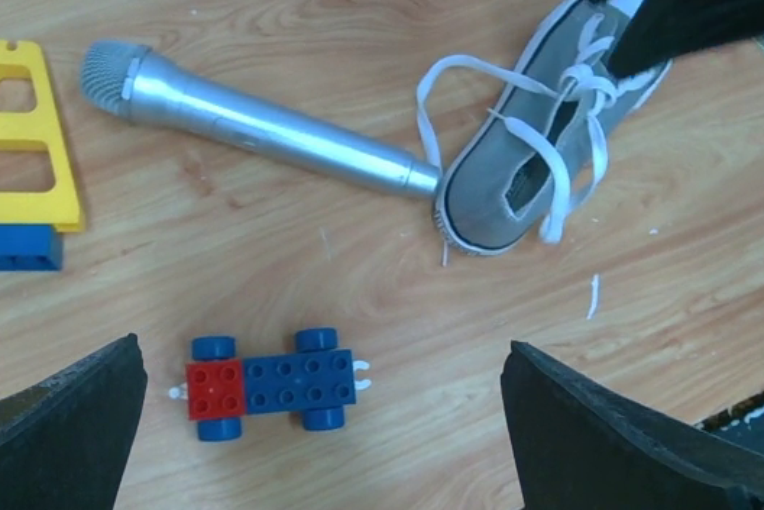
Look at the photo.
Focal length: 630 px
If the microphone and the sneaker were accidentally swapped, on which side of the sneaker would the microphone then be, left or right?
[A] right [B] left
A
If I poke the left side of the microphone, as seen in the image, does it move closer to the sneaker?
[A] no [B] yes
B
